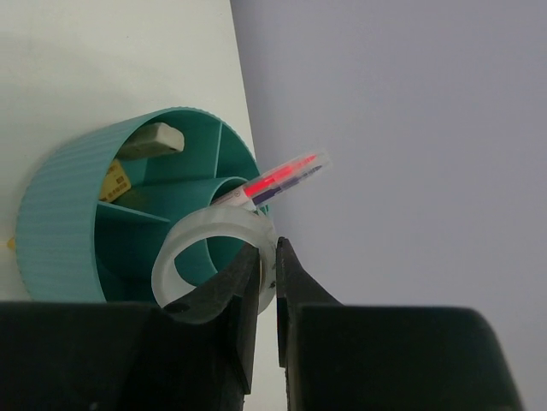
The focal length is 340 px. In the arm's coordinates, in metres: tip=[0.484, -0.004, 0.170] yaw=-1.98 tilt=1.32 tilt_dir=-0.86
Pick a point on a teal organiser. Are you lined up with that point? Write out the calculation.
Teal organiser: at (68, 214)
Going straight down, the gripper lands at: (185, 249)
Offset right in the picture ≈ -0.048 m
Offset up in the picture ≈ 0.014 m
Picture right, in the arm's axes = (cos(yaw), sin(yaw)) = (cos(-1.98), sin(-1.98)) = (-0.398, -0.917)
Picture up, in the arm's axes = (-sin(yaw), cos(yaw)) = (0.917, -0.398)
Move = offset right × picture right + offset up × picture up = -0.048 × (-0.398, -0.917) + 0.014 × (0.917, -0.398) = (0.032, 0.038) m
Goal = tip + move = (0.484, -0.004) + (0.032, 0.038) = (0.516, 0.034) m
Length of the move = √(0.032² + 0.038²) = 0.050 m
Lined up (within 0.02 m)? 0.050 ≥ 0.02, so no
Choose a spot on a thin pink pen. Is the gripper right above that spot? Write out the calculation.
Thin pink pen: at (278, 177)
Going straight down, the gripper lands at: (185, 249)
Offset right in the picture ≈ 0.039 m
Offset up in the picture ≈ 0.043 m
Picture right, in the arm's axes = (cos(yaw), sin(yaw)) = (cos(-1.98), sin(-1.98)) = (-0.398, -0.917)
Picture up, in the arm's axes = (-sin(yaw), cos(yaw)) = (0.917, -0.398)
Move = offset right × picture right + offset up × picture up = 0.039 × (-0.398, -0.917) + 0.043 × (0.917, -0.398) = (0.024, -0.053) m
Goal = tip + move = (0.484, -0.004) + (0.024, -0.053) = (0.508, -0.057) m
Length of the move = √(0.024² + (-0.053)²) = 0.058 m
Lined up (within 0.02 m)? 0.058 ≥ 0.02, so no
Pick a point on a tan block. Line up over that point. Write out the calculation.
Tan block: at (155, 138)
Going straight down, the gripper lands at: (185, 249)
Offset right in the picture ≈ -0.005 m
Offset up in the picture ≈ 0.065 m
Picture right, in the arm's axes = (cos(yaw), sin(yaw)) = (cos(-1.98), sin(-1.98)) = (-0.398, -0.917)
Picture up, in the arm's axes = (-sin(yaw), cos(yaw)) = (0.917, -0.398)
Move = offset right × picture right + offset up × picture up = -0.005 × (-0.398, -0.917) + 0.065 × (0.917, -0.398) = (0.062, -0.021) m
Goal = tip + move = (0.484, -0.004) + (0.062, -0.021) = (0.546, -0.025) m
Length of the move = √(0.062² + (-0.021)²) = 0.065 m
Lined up already (within 0.02 m)? 0.065 ≥ 0.02, so no
